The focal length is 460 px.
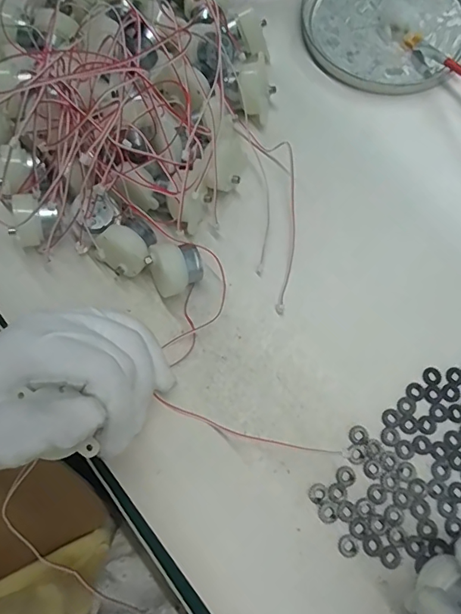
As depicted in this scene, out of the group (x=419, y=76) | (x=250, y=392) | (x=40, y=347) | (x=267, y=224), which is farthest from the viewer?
(x=419, y=76)

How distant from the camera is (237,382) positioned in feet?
0.895

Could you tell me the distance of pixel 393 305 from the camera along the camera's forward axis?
0.940 ft

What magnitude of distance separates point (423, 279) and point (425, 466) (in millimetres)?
112

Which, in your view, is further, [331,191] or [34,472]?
[34,472]

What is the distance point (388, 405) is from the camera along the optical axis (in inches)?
10.49

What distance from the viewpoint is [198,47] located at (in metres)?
0.312

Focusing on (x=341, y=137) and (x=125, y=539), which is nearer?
(x=341, y=137)

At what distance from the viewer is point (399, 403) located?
0.267 m

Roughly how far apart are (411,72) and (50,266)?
0.290m

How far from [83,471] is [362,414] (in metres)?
0.225

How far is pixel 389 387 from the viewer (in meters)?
0.270

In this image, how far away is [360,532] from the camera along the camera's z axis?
24.6 cm

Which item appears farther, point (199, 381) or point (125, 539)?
point (125, 539)

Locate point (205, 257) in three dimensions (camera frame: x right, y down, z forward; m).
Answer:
(-0.016, -0.031, 0.291)

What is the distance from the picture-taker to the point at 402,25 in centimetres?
34.3

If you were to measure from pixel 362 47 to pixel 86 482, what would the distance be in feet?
1.303

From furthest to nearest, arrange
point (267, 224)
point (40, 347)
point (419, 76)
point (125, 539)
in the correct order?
point (125, 539), point (419, 76), point (267, 224), point (40, 347)

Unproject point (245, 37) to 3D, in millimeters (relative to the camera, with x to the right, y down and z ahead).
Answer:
(11, -191, 327)

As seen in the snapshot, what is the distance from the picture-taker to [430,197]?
1.007 ft

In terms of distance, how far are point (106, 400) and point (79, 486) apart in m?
0.200

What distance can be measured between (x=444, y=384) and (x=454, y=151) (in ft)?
0.527

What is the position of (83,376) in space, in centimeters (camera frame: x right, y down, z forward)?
(-6.5, 3.1, 20.3)
